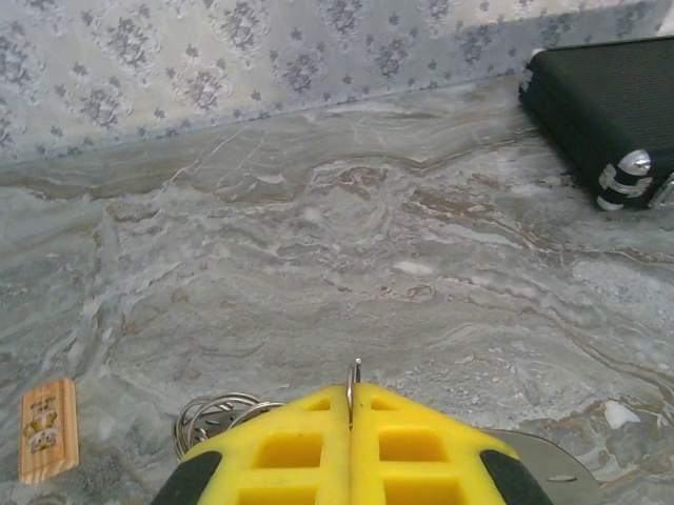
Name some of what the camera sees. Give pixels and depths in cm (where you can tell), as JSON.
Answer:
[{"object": "marble table", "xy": [317, 242], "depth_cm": 38.0}, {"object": "keyring", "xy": [220, 407]}]

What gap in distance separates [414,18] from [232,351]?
0.426 m

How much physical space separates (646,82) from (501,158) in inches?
5.88

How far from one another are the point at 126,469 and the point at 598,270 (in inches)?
15.46

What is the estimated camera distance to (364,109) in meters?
0.505

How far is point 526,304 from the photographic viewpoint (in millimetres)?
335

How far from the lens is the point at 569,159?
439 millimetres

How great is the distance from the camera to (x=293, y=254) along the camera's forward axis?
0.373 m

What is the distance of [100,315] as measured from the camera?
1.117 ft

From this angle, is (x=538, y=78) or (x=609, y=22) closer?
(x=538, y=78)

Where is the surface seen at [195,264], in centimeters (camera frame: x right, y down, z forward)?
(-13.1, 1.0, 36.9)

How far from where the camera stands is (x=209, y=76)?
471mm

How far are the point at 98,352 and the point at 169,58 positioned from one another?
1.036 ft

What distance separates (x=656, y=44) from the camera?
44.9 cm

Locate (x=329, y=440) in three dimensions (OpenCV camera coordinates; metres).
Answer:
(-0.002, 0.031, 0.067)

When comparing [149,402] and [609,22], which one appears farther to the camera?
[609,22]

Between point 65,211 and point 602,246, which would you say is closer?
point 602,246

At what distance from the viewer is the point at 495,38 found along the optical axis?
0.531 metres
